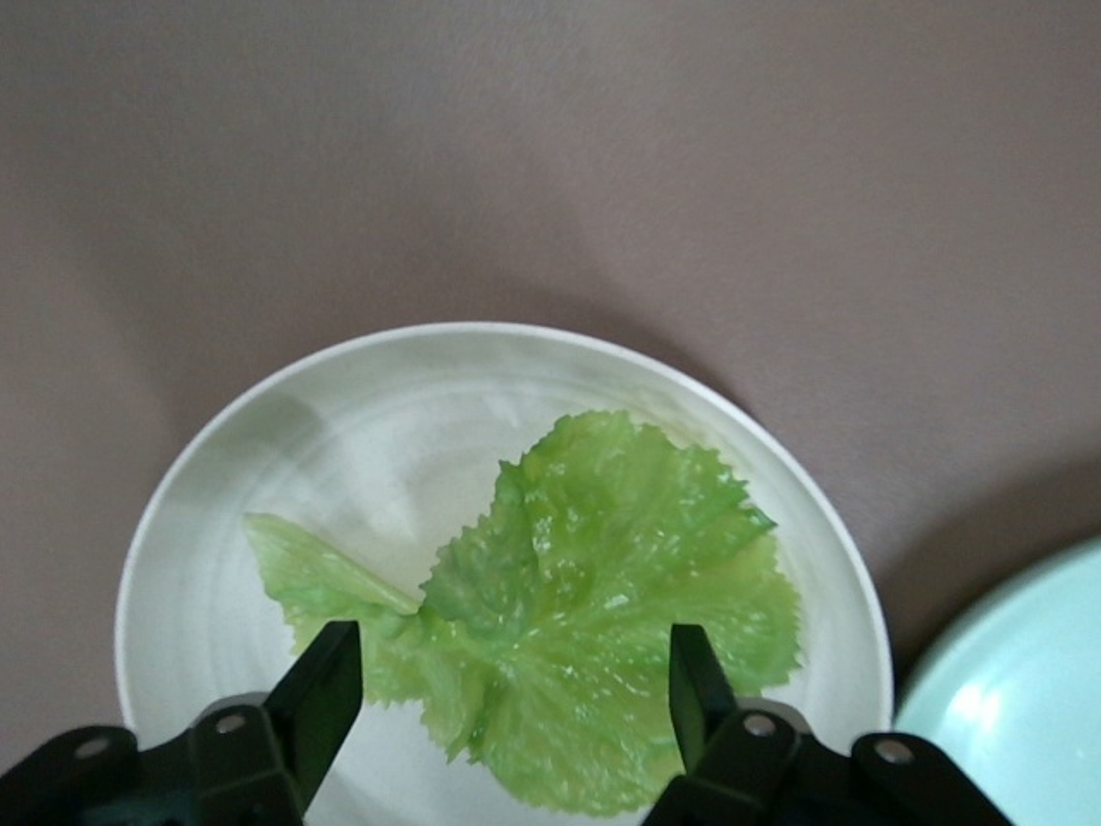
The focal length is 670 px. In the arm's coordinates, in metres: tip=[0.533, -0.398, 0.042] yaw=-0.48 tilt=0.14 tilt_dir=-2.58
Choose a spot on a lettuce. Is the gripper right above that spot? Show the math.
Lettuce: at (616, 534)
Going straight down, the gripper lands at: (528, 607)
Offset right in the picture ≈ 0.026 m
Offset up in the picture ≈ 0.024 m
Picture right, in the arm's axes = (cos(yaw), sin(yaw)) = (cos(-0.48), sin(-0.48)) = (0.887, -0.462)
Picture up, in the arm's axes = (-sin(yaw), cos(yaw)) = (0.462, 0.887)
Move = offset right × picture right + offset up × picture up = 0.026 × (0.887, -0.462) + 0.024 × (0.462, 0.887) = (0.034, 0.009) m
Target = tip + move = (0.533, -0.398) + (0.034, 0.009) = (0.567, -0.389) m
Distance to move = √(0.034² + 0.009²) = 0.035 m
Lined up (within 0.02 m)? 0.035 ≥ 0.02, so no
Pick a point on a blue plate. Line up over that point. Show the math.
Blue plate: at (1003, 692)
Going straight down, the gripper lands at: (528, 607)
Offset right in the picture ≈ 0.141 m
Offset up in the picture ≈ -0.028 m
Picture right, in the arm's axes = (cos(yaw), sin(yaw)) = (cos(-0.48), sin(-0.48)) = (0.887, -0.462)
Picture up, in the arm's axes = (-sin(yaw), cos(yaw)) = (0.462, 0.887)
Move = offset right × picture right + offset up × picture up = 0.141 × (0.887, -0.462) + (-0.028) × (0.462, 0.887) = (0.112, -0.090) m
Target = tip + move = (0.533, -0.398) + (0.112, -0.090) = (0.645, -0.488) m
Distance to move = √(0.112² + (-0.090)²) = 0.144 m
Lined up before moving (within 0.02 m)? 0.144 ≥ 0.02, so no
